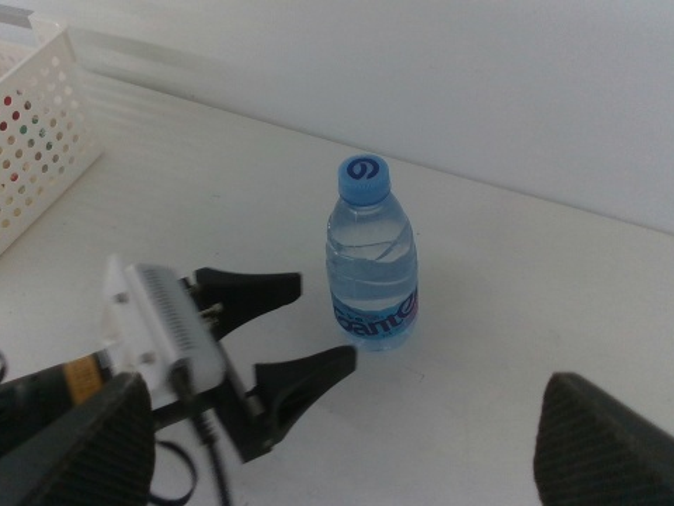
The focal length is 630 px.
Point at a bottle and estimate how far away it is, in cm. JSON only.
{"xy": [374, 267], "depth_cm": 40.5}
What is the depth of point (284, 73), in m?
0.629
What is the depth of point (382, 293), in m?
0.421
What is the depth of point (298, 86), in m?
0.631
